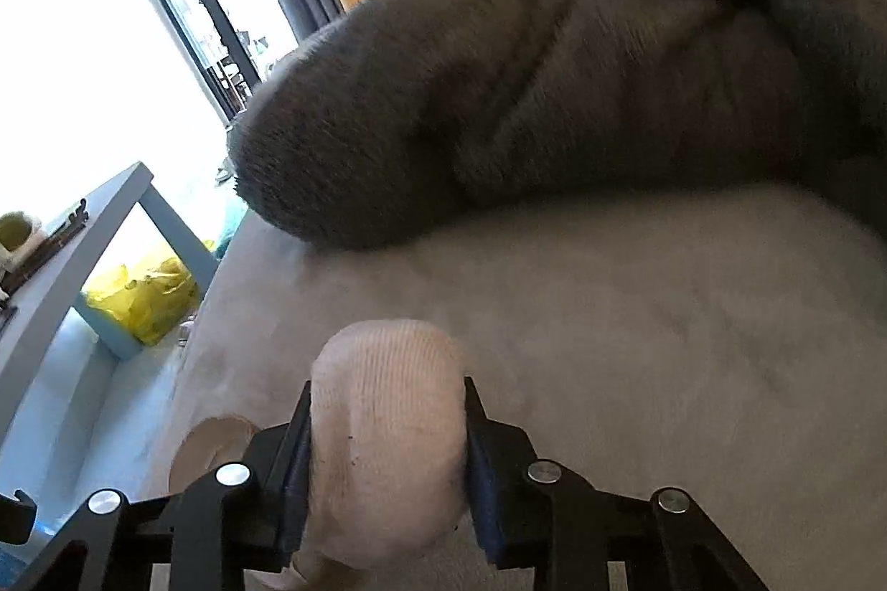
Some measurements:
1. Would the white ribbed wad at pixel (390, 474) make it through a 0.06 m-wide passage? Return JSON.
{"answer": true}
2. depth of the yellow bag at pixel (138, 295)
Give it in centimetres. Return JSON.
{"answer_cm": 107.6}
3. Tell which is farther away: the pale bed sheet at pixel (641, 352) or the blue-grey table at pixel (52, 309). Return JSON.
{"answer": "blue-grey table"}
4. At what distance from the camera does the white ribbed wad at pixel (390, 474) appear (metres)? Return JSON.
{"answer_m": 0.085}
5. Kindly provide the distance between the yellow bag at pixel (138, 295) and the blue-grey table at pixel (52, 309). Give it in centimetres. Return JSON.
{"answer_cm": 63.1}
